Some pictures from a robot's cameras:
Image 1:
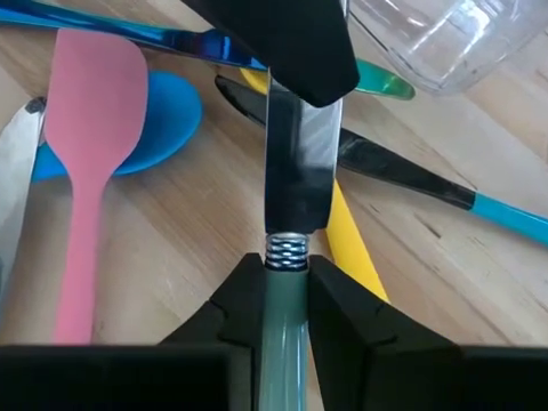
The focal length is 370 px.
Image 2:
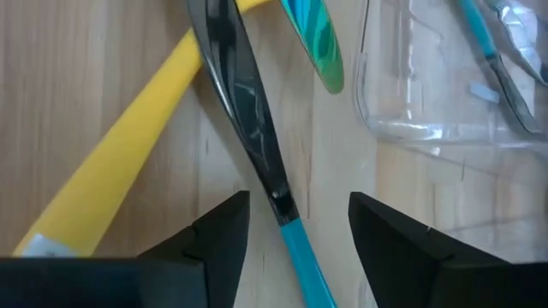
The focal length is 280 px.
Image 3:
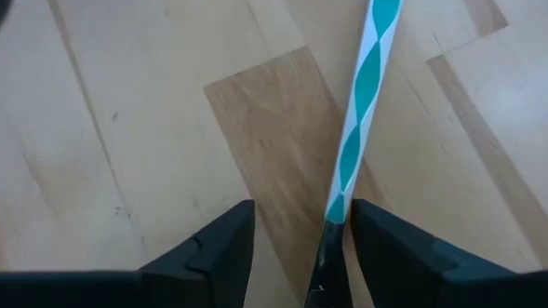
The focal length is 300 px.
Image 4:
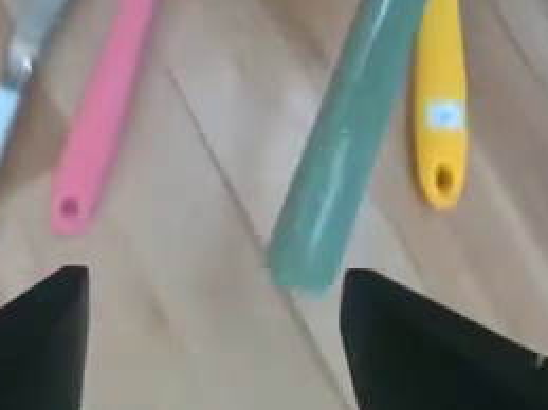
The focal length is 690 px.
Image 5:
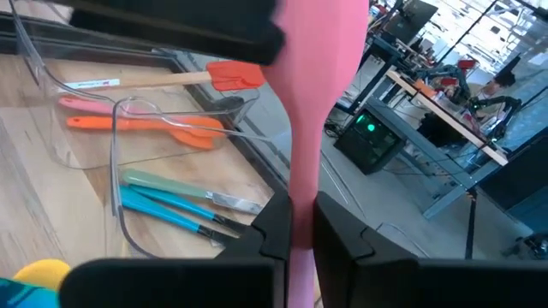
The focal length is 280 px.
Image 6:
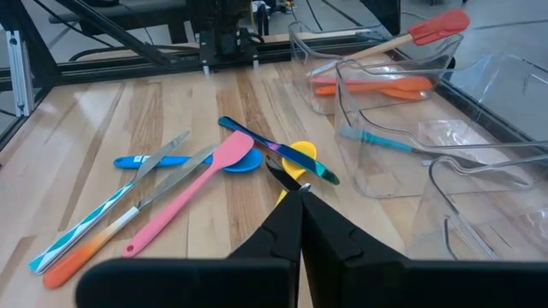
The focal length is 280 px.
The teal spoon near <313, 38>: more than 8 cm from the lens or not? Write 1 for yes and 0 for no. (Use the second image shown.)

1

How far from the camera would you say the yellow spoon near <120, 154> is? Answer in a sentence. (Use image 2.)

The distance from the camera to the yellow spoon near <120, 154> comes out to 8.9 cm.

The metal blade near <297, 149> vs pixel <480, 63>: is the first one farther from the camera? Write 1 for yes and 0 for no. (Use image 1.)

0

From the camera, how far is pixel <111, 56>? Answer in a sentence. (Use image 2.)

Judging by eye, pixel <111, 56> is 9.6 cm from the camera.

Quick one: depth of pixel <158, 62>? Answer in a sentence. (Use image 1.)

From where the picture was taken, pixel <158, 62> is about 18.3 cm away.

